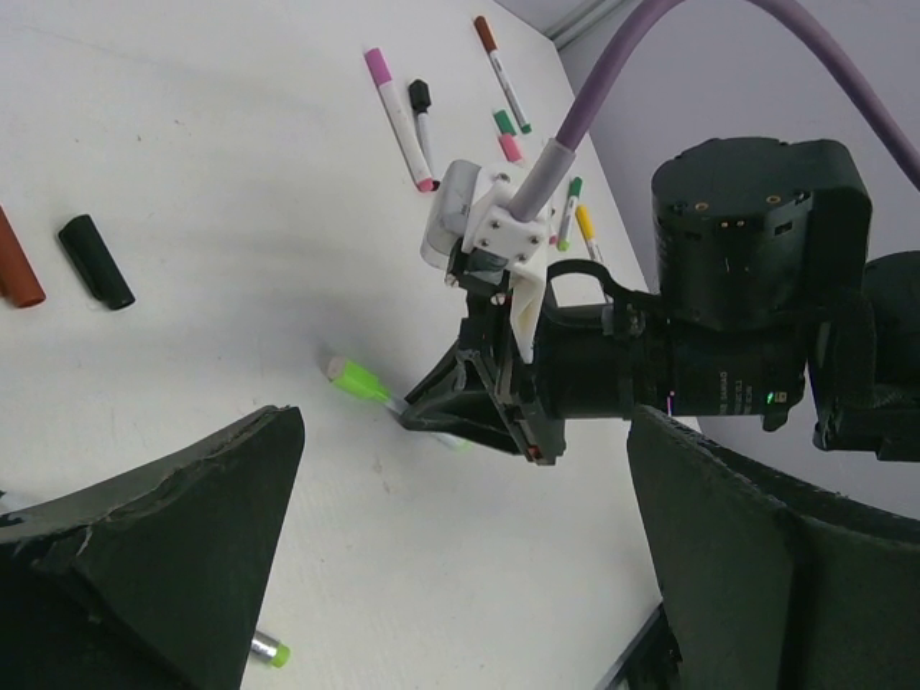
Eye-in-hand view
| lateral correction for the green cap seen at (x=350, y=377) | Left |
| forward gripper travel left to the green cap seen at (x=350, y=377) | 0.108 m |
